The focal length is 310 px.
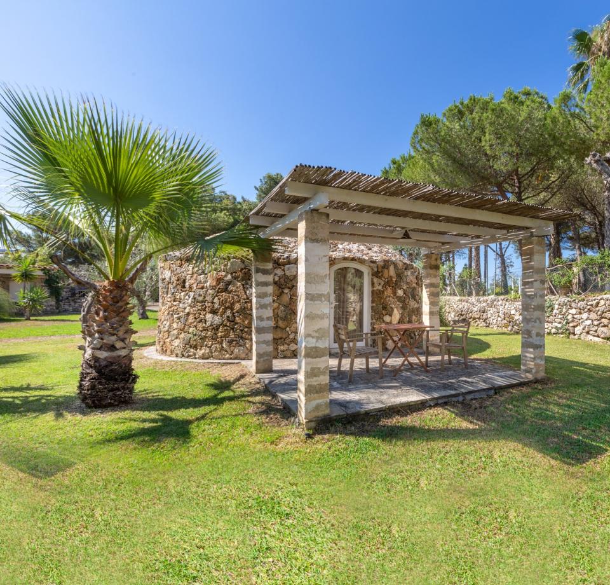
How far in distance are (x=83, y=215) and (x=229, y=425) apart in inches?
134

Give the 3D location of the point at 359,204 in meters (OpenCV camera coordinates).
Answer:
(0.76, -1.22, 4.32)

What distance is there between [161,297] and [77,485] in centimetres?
684

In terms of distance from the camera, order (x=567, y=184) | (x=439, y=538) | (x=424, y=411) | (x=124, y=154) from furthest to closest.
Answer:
(x=567, y=184) → (x=424, y=411) → (x=124, y=154) → (x=439, y=538)

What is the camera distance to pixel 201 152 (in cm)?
459

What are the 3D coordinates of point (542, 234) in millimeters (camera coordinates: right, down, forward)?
(4284, -1050, 5613)

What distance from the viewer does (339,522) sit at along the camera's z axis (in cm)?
242

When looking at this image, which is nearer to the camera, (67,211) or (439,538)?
(439,538)

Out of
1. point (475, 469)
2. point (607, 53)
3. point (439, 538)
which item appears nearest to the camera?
point (439, 538)

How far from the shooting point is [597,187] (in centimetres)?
1456

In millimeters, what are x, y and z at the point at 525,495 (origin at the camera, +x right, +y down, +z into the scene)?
(1939, 1783, 2730)

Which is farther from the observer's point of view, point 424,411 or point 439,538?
point 424,411

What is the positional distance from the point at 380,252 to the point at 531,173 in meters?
10.2

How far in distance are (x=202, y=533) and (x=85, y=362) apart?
3.68 metres

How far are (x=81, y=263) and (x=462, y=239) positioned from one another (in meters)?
32.1

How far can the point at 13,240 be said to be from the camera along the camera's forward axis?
426 centimetres

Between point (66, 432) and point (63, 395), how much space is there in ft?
6.07

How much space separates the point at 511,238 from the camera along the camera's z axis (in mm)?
6129

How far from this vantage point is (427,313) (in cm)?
829

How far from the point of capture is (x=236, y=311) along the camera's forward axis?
775cm

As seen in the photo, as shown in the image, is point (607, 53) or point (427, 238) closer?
point (427, 238)

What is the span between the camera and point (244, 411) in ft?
15.1

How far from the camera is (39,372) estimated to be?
7.09 metres
